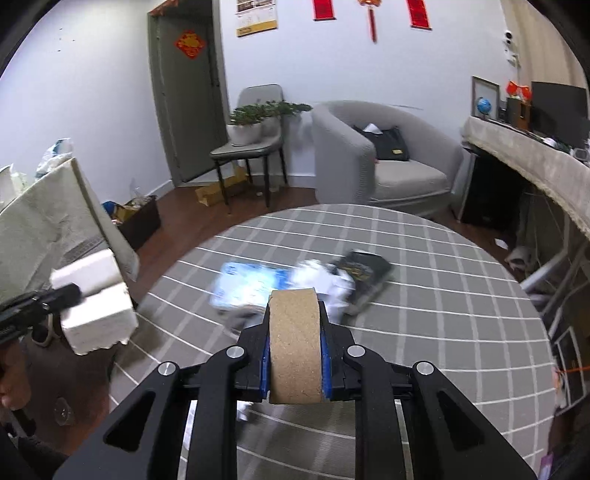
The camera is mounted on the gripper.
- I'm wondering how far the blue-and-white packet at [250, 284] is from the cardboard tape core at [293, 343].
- Looks like 14.1cm.
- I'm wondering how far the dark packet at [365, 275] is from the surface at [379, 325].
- Looks like 5.0cm.
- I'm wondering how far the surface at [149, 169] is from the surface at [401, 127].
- Looks like 214.6cm.
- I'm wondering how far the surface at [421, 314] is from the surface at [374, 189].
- Looks like 74.8cm.
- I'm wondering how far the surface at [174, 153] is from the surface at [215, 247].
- Looks like 227.7cm.
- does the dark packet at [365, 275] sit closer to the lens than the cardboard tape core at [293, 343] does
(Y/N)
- N.
